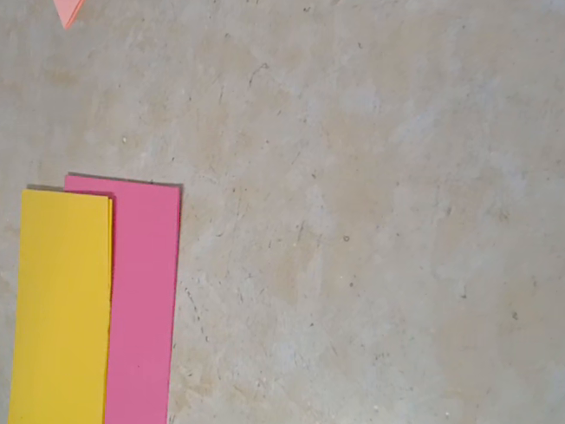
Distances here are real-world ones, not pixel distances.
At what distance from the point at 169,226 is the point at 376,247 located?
15.0cm

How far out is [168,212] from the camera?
37.1 centimetres

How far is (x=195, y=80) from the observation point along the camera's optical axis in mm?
356

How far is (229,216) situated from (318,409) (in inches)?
4.20

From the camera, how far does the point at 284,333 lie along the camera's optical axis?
311mm

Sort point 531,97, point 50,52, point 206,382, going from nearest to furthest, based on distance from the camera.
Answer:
point 531,97
point 206,382
point 50,52

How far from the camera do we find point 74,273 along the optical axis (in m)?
0.444

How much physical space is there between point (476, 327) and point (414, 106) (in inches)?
3.50

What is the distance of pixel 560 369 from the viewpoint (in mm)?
228

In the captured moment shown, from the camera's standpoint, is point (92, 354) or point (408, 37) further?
point (92, 354)

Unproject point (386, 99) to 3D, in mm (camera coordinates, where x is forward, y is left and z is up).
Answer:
(271, -46, 49)

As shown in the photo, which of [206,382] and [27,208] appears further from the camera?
[27,208]

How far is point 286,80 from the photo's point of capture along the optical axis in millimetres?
310

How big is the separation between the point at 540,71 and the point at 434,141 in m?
0.048

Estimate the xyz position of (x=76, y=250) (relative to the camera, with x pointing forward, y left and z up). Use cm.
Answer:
(44.1, 16.1, -2.7)

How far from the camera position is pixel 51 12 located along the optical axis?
476mm

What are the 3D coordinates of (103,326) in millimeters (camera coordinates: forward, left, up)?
(417, 131, -75)

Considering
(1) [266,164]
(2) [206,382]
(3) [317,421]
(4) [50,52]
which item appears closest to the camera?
(3) [317,421]

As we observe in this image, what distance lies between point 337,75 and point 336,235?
7.3 cm

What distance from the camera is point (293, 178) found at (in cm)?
30.7

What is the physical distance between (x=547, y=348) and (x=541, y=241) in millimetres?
36

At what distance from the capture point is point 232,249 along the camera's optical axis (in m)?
0.335
